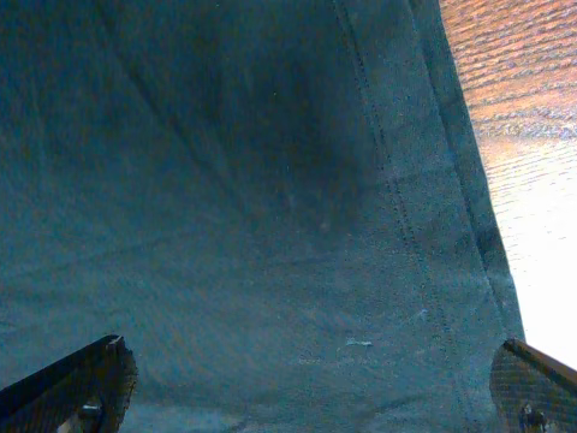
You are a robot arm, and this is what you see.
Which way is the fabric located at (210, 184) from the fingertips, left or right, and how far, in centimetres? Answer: Best guess: 4.1 centimetres left.
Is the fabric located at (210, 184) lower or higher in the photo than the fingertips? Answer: In the photo, the fabric located at (210, 184) appears higher than the fingertips.
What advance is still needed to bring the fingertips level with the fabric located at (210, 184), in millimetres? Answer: 75 millimetres ahead.
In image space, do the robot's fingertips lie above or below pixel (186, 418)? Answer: The robot's fingertips appear above pixel (186, 418) in the 2D image.
